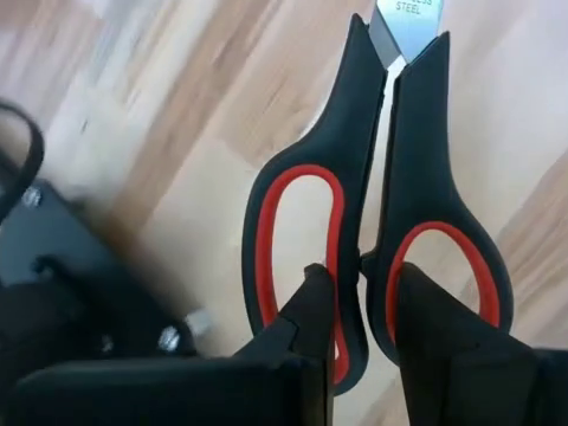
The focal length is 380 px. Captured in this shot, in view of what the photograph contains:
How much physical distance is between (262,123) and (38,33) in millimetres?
155

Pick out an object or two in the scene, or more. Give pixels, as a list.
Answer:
- shut blades [401,18]

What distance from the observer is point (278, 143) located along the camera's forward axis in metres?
0.185

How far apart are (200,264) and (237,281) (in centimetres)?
2.3

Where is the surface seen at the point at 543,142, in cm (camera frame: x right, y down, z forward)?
(10.2, -2.8, 14.0)

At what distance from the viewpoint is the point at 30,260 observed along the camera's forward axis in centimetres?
22.2

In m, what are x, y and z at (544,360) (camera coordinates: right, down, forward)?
(0.026, 0.015, 0.036)

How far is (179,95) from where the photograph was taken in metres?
0.205

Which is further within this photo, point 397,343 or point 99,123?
point 99,123

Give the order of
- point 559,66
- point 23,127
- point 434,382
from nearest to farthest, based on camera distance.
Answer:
point 434,382 → point 559,66 → point 23,127

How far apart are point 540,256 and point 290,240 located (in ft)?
0.356

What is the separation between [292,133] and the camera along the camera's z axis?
0.182 meters

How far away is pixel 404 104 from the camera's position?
0.093 m

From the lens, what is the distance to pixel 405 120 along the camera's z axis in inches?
3.70

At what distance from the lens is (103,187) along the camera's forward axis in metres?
0.230

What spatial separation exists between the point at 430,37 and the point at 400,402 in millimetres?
156

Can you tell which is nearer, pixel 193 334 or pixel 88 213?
pixel 193 334

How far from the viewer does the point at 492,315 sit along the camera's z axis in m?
0.098
